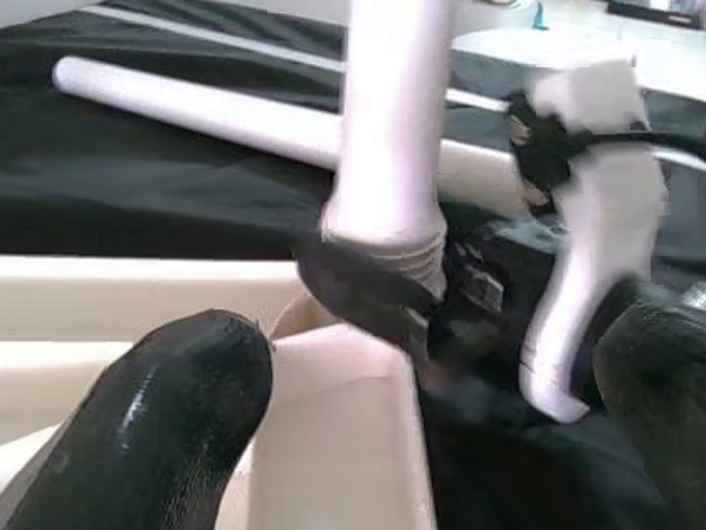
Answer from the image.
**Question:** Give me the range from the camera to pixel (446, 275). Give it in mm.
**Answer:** 253 mm.

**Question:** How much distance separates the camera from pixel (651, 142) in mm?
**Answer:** 193 mm.

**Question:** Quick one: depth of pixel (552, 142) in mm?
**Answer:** 194 mm.

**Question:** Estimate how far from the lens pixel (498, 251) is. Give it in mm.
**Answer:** 230 mm.

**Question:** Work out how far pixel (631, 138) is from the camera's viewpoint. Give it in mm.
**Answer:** 191 mm.

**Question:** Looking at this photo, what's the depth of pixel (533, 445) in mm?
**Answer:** 280 mm.

